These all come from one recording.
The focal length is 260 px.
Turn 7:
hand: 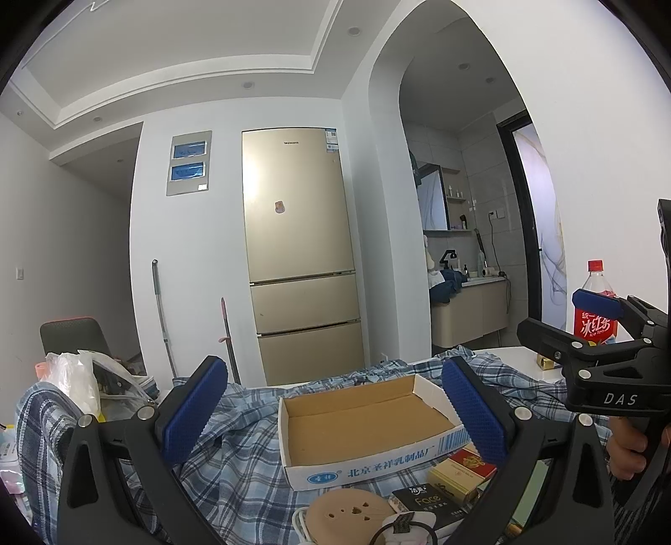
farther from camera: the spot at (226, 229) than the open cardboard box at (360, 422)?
Yes.
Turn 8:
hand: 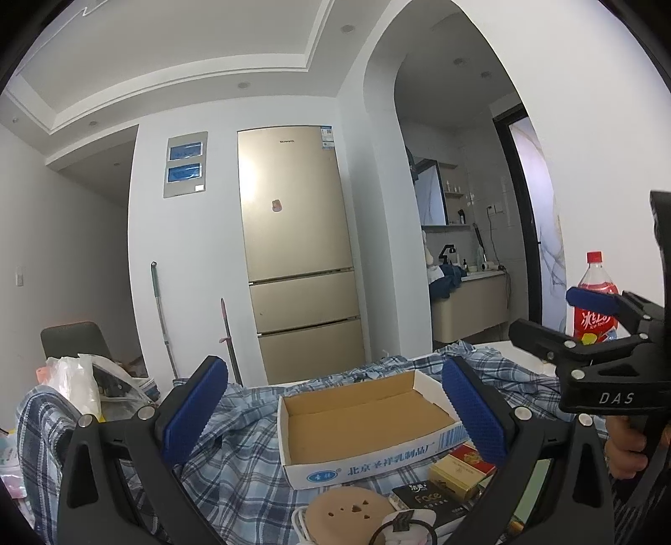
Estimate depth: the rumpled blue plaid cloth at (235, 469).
0.23 m.
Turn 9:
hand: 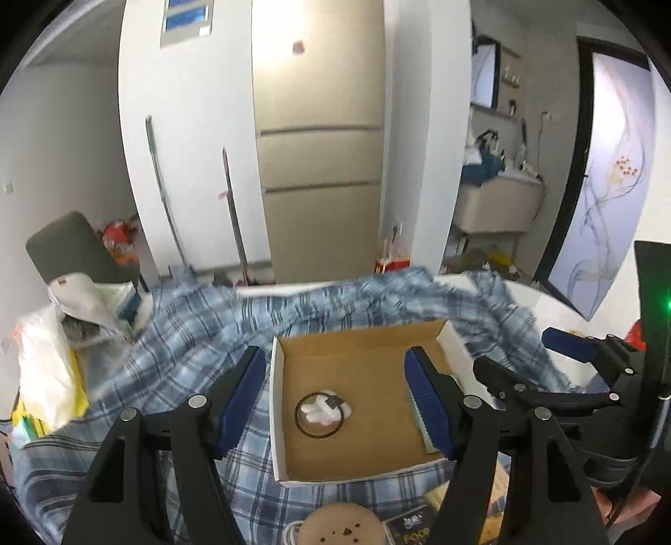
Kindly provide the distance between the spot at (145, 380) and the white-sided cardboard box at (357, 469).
0.28 m.
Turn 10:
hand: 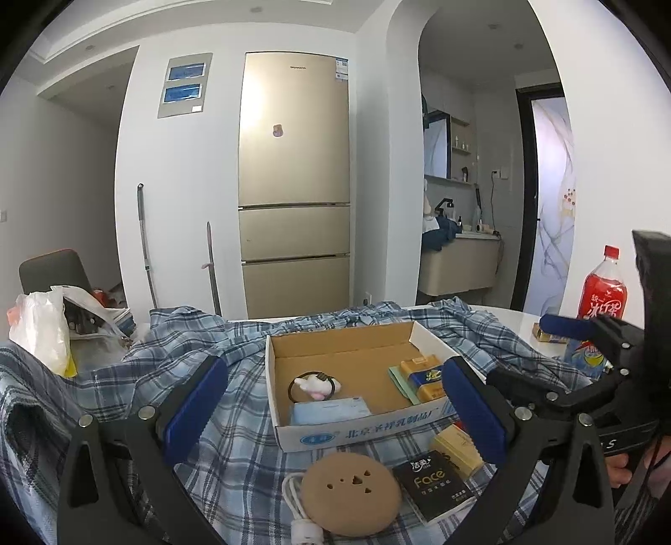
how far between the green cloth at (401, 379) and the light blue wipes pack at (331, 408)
0.12 m.
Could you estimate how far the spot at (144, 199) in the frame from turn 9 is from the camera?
1.26 m.
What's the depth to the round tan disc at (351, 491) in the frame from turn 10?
0.15 m.
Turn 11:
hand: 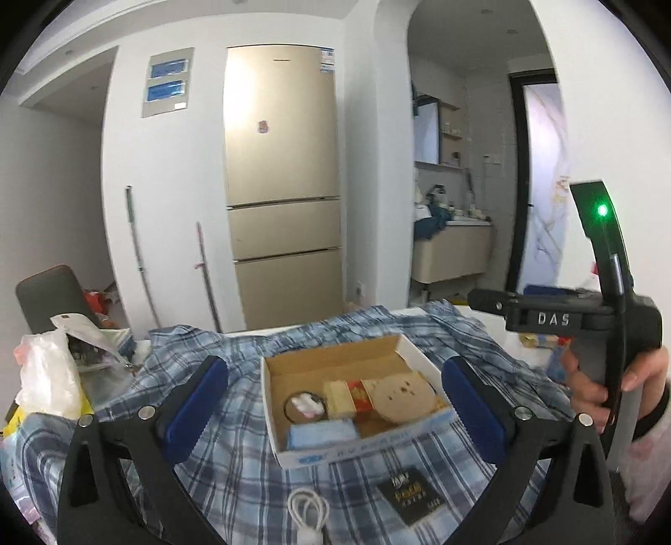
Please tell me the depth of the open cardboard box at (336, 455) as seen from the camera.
0.23 m.
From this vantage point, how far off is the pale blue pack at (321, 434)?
0.25 m.
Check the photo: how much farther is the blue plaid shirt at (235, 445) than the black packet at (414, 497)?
0.08 m.
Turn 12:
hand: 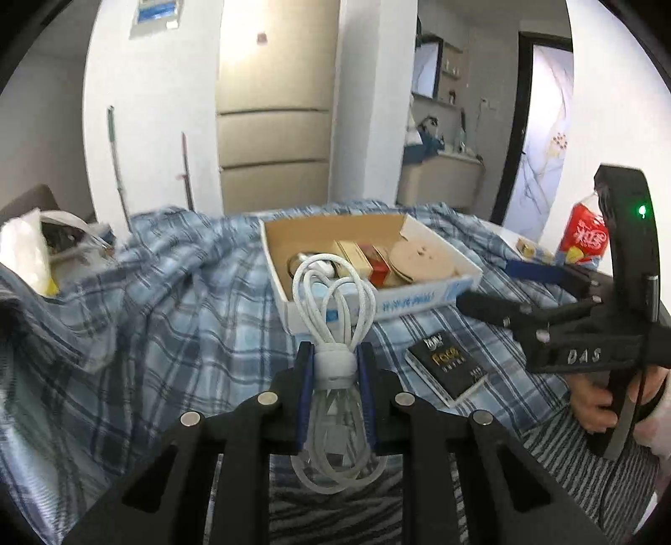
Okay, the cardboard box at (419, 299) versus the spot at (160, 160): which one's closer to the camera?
The cardboard box at (419, 299).
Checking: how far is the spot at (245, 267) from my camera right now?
0.31 m.
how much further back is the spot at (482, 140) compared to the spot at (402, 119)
0.46 m.
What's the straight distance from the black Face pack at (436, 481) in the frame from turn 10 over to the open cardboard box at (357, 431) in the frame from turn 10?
0.09 m.
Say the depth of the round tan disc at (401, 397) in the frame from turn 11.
0.29 m.
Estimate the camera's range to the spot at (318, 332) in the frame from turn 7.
1.24 m.
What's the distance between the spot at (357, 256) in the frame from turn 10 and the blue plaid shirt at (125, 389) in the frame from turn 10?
1.66 m.
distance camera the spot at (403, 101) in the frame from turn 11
1.17 m.
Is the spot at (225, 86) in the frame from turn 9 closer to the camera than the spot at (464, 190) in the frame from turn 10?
Yes.
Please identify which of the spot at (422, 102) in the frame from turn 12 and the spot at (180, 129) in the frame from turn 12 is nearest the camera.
The spot at (180, 129) in the frame from turn 12.
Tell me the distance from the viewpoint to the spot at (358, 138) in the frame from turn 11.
1.41 m.
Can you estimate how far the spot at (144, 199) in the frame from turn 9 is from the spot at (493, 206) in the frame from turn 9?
2.18 m.
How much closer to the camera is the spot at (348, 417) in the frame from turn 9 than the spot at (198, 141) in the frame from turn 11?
0.97 m.
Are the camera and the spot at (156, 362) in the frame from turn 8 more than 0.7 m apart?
Yes.
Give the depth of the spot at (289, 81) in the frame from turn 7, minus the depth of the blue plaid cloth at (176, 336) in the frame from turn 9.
1.18 m.
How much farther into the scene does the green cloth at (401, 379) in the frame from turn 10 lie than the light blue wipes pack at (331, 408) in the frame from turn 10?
0.08 m.
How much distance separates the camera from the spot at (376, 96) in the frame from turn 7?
1.39 m.
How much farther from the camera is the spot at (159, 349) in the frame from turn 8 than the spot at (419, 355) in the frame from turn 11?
1.06 m.
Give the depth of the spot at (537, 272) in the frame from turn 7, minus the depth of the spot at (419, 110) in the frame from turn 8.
-0.27 m.
